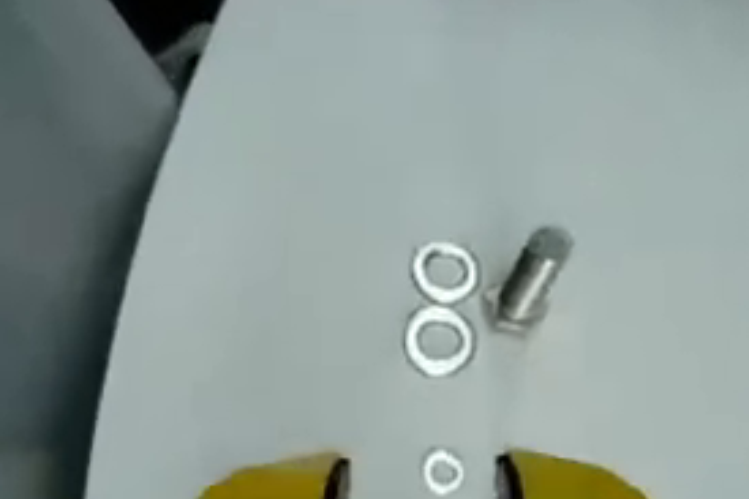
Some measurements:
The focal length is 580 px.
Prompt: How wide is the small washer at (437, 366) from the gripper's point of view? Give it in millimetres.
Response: 35 mm

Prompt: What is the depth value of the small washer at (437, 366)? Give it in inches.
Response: 10.5 in

